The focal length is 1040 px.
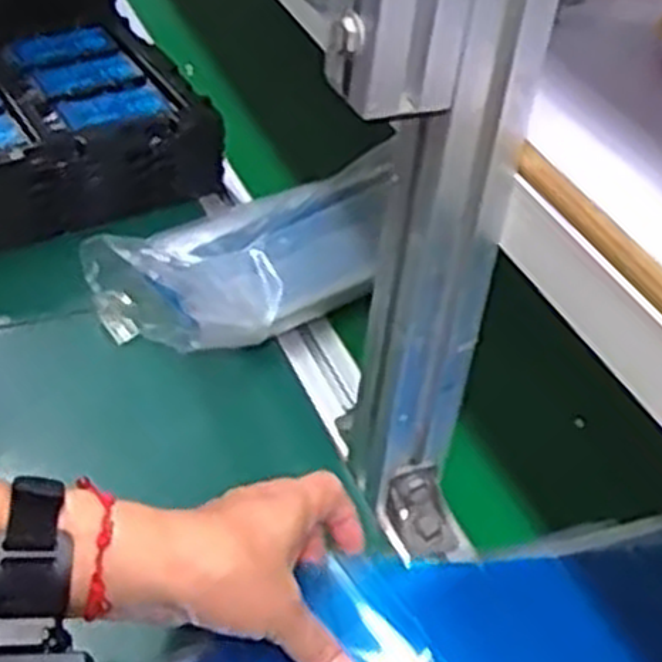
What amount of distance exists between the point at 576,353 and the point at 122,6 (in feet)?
1.703

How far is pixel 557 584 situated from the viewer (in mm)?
561

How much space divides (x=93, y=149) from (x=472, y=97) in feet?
1.251

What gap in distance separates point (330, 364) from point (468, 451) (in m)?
0.104

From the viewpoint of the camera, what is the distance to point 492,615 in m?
0.539

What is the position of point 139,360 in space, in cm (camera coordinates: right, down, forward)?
(-12.7, 1.9, 67.9)

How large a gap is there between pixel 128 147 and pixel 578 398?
0.358m

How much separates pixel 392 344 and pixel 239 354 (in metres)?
0.189

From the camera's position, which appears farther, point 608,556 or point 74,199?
point 74,199

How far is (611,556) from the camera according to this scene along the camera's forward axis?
58.1cm

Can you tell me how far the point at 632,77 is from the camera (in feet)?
1.983

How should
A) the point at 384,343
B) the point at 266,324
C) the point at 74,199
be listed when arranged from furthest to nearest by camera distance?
the point at 74,199
the point at 266,324
the point at 384,343

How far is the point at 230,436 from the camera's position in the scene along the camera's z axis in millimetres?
689

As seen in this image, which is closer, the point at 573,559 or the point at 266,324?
the point at 573,559

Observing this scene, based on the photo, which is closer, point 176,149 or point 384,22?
point 384,22

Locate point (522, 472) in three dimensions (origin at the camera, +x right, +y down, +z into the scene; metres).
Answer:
(0.119, 0.088, 0.676)

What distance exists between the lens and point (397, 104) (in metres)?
0.425

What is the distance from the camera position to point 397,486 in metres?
0.576

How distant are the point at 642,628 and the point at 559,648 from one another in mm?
48

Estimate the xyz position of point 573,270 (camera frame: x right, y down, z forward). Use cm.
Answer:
(10.6, -2.7, 47.2)

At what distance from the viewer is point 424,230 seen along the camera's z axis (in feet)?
1.570

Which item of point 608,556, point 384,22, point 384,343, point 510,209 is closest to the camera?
point 384,22

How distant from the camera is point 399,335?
514mm
